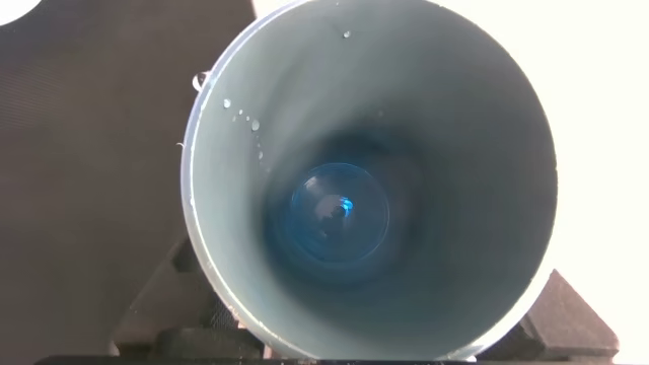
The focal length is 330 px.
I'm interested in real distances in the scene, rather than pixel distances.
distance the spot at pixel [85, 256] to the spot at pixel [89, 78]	5 in
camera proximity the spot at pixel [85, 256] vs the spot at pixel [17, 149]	the spot at pixel [17, 149]
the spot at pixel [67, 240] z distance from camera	9 in
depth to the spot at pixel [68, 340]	9 in
